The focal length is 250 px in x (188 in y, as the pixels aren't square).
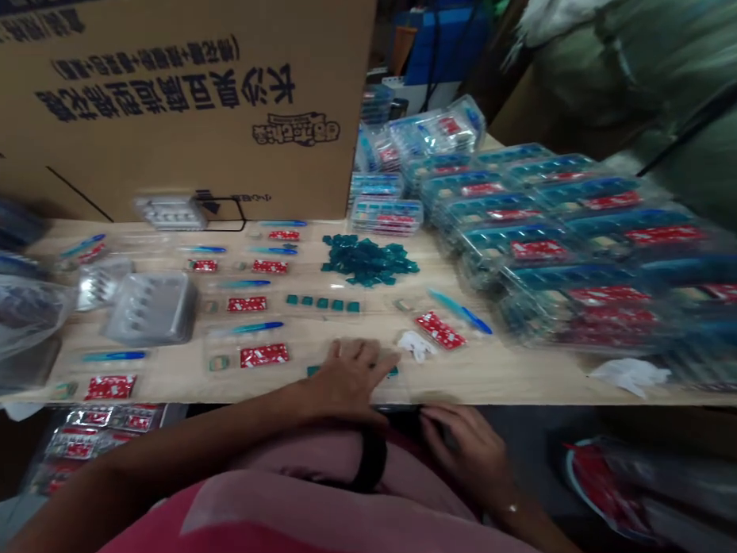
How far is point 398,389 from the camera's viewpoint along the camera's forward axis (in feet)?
1.281

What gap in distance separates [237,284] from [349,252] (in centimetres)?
24.4

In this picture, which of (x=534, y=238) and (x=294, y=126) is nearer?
(x=294, y=126)

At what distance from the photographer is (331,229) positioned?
0.609m

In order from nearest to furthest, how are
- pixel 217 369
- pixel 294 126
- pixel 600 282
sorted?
pixel 217 369
pixel 294 126
pixel 600 282

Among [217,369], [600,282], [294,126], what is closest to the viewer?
[217,369]

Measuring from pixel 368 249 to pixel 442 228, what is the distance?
0.505 feet

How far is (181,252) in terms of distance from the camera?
48.0 centimetres

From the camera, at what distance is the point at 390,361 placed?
0.382 meters

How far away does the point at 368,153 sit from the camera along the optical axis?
0.661m

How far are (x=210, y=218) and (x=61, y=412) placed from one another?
4.244 feet

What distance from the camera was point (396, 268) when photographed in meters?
0.536

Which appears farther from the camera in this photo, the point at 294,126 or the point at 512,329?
the point at 512,329

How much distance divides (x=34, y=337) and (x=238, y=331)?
30.6cm

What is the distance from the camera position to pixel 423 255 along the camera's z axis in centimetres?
59.7

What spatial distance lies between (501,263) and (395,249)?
7.03 inches

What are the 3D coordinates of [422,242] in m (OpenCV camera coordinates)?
(0.108, -0.097, 0.623)

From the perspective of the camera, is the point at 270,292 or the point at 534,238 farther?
the point at 534,238

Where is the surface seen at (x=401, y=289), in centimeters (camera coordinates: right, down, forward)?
(5.5, 3.3, 51.3)

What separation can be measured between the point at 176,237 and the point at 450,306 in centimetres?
62.1

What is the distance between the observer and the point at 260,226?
1.881ft

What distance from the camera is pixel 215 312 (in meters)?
0.399

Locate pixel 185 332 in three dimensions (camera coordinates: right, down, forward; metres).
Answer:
(-0.296, 0.125, 0.346)
